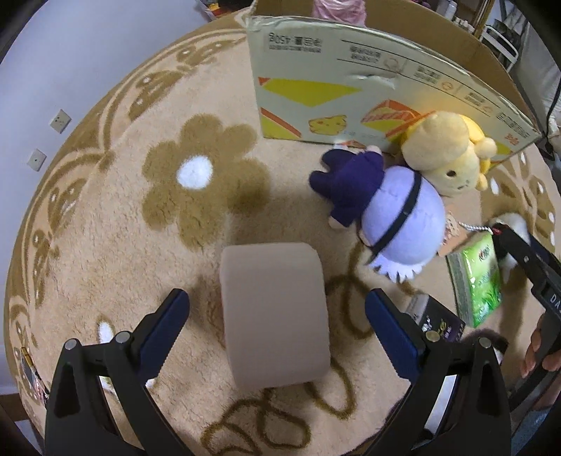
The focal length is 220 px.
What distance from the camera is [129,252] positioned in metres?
0.150

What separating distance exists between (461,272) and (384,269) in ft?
0.250

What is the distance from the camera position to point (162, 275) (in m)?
0.146

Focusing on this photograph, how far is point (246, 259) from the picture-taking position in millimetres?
104

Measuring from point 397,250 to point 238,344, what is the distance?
0.356 ft

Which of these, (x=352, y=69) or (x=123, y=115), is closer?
(x=352, y=69)

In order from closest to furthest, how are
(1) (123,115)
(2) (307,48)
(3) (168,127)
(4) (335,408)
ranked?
(2) (307,48)
(4) (335,408)
(3) (168,127)
(1) (123,115)

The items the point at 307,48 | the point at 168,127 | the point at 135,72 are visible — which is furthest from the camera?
the point at 135,72

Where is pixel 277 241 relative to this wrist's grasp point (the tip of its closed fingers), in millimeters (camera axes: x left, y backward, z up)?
(-1, -22, 26)

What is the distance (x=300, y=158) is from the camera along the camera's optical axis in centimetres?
16.8

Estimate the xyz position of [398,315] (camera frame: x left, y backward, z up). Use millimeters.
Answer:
(-53, -79, -38)

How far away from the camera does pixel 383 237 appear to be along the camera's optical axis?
0.414ft

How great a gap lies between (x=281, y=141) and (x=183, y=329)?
168 millimetres

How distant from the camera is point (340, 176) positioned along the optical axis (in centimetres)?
13.5

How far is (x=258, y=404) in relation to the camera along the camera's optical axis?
0.124m

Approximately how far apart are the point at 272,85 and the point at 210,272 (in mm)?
130

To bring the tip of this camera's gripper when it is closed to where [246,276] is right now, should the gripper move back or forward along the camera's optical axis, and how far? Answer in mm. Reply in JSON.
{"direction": "back", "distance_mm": 31}

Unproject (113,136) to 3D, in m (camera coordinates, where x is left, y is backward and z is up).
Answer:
(0.202, -0.192, 0.114)

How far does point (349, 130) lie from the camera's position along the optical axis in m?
0.146

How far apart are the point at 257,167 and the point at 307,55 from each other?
0.097m

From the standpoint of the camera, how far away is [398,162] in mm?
141

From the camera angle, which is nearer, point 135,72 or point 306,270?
point 306,270

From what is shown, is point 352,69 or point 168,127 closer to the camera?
point 352,69

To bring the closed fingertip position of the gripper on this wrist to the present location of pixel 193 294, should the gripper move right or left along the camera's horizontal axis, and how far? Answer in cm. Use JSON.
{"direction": "left", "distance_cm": 6.0}

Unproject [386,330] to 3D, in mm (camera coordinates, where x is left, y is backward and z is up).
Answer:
(-49, -81, -45)

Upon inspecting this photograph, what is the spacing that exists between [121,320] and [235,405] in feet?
0.385

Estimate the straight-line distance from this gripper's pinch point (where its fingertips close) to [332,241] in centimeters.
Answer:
5.3
